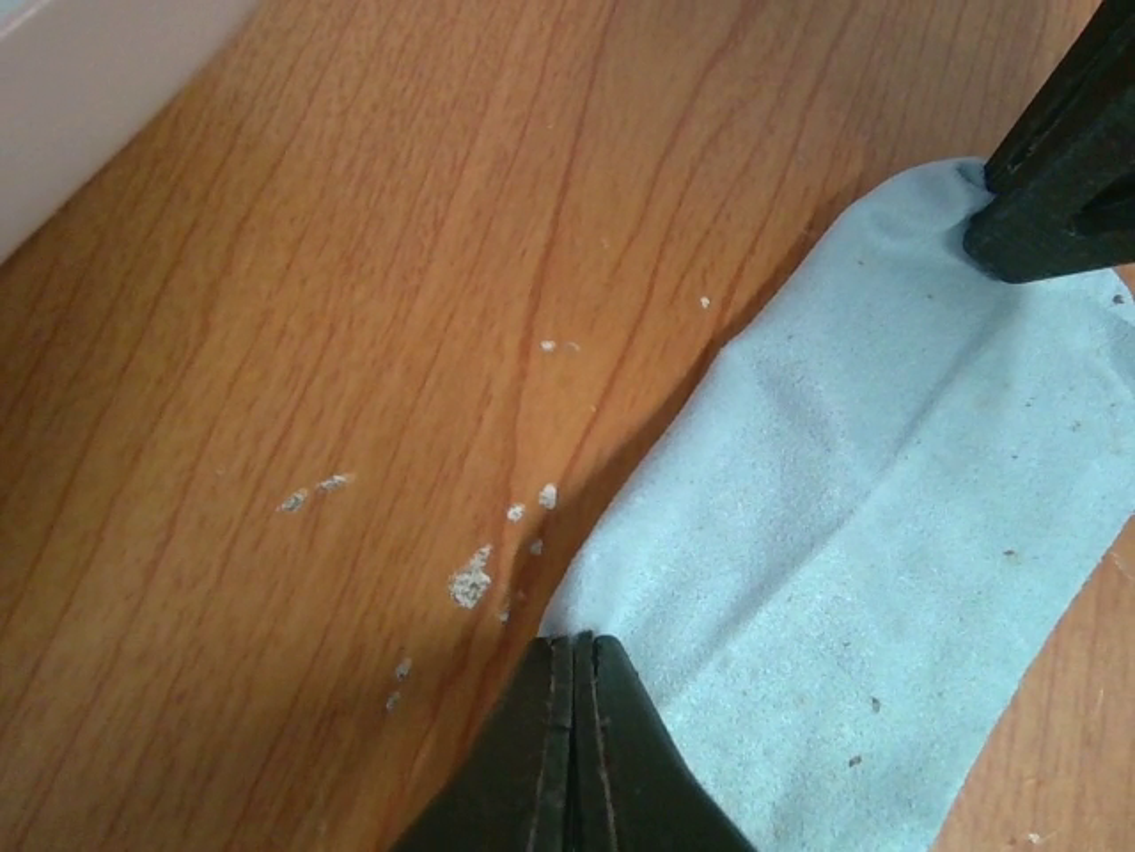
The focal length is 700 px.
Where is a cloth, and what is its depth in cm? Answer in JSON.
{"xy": [834, 572], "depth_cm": 10.9}
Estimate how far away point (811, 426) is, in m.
0.11
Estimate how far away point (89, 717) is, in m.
0.09
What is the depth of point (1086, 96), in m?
0.10
